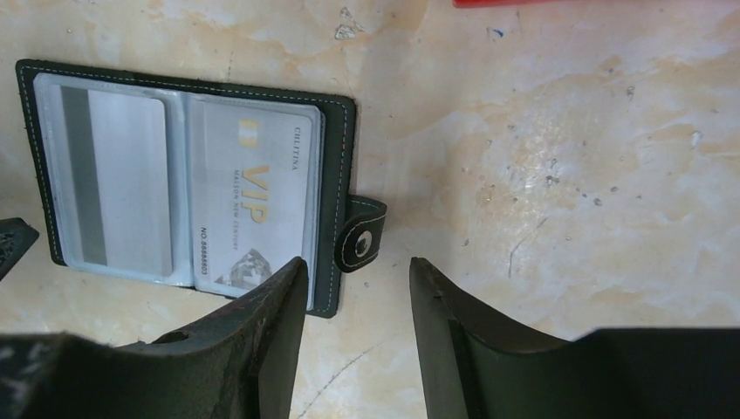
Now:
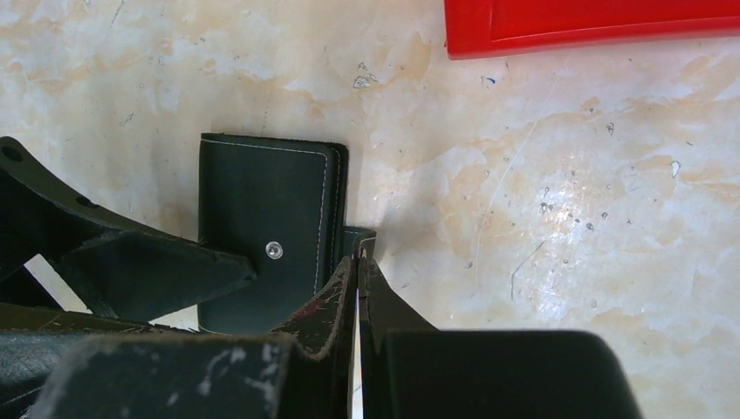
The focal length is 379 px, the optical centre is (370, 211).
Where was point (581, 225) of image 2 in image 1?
[588, 200]
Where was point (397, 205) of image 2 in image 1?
[386, 178]
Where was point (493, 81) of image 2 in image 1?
[501, 34]
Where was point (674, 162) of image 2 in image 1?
[695, 132]
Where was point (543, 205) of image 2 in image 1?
[548, 179]
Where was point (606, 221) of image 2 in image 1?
[614, 196]
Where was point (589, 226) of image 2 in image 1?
[596, 201]
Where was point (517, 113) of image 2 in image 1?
[527, 73]
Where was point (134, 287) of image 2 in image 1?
moved
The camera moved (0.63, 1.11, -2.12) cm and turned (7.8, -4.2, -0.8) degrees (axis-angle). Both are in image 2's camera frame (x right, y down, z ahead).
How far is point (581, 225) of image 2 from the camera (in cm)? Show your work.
Match in image 1: (588, 200)
Lens distortion: small
Without the rotation = (588, 200) rotated by (-7.8, 4.2, 0.8) degrees = (628, 256)
Disparity in x = 628 − 581 = 47 px
Pixels from centre = 628 − 370 = 258 px
Depth = (focal length × move right − pixels from centre × move ahead) / disparity = (379 × 0.63 − 258 × (-2.12)) / 47 = (238.77 − (-546.96)) / 47 = 785.73 / 47 = 16.7 cm
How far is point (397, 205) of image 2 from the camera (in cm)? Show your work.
Match in image 1: (386, 178)
Lens distortion: small
Without the rotation = (386, 178) rotated by (-7.8, 4.2, 0.8) degrees = (414, 230)
Disparity in y = 230 − 205 = 25 px
Pixels from centre = 230 − 211 = 19 px
Depth = (focal length × move down − pixels from centre × move ahead) / disparity = (379 × 1.11 − 19 × (-2.12)) / 25 = (420.69 − (-40.28)) / 25 = 460.97 / 25 = 18.4 cm
